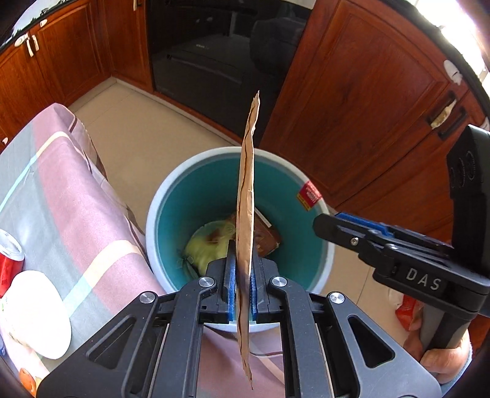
> Could a parallel gripper set to 5 cm close around the red label at pixel <308, 195>?
yes
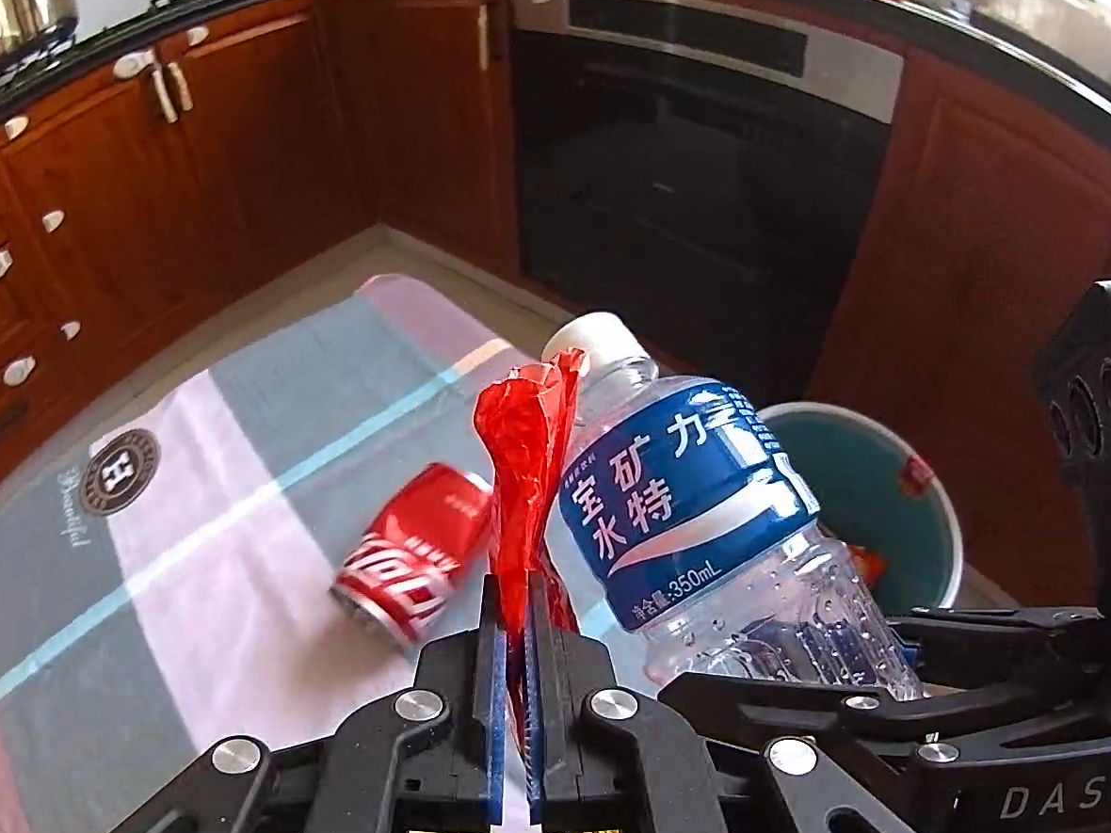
> Could a parallel gripper set to 14 cm close around the red soda can at pixel <417, 549>?
yes
